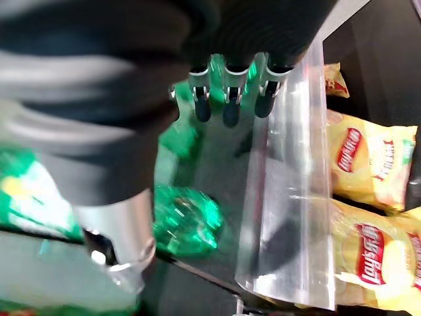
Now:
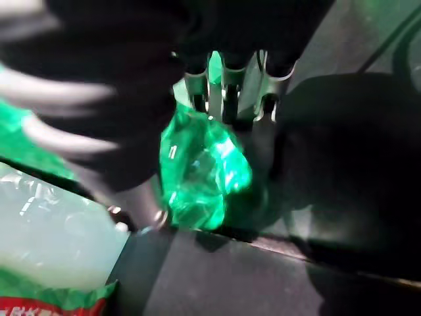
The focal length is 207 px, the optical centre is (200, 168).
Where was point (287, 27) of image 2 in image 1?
on the gripper
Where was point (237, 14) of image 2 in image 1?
on the gripper
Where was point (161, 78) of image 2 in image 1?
on the gripper
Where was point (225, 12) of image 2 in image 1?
on the gripper
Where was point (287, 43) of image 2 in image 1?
on the gripper
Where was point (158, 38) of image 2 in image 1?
on the gripper
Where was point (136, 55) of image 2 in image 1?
on the gripper
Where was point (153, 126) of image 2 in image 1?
on the gripper
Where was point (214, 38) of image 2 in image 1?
on the gripper
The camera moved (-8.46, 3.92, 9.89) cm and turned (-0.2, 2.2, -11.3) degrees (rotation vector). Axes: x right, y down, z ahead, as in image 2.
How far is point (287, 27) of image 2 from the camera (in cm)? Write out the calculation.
Match in image 1: it moves with the camera, so can't triangulate
Estimated depth: about 6.9 cm
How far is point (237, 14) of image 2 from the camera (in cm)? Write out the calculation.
Match in image 1: it moves with the camera, so can't triangulate
Estimated depth: about 6.0 cm
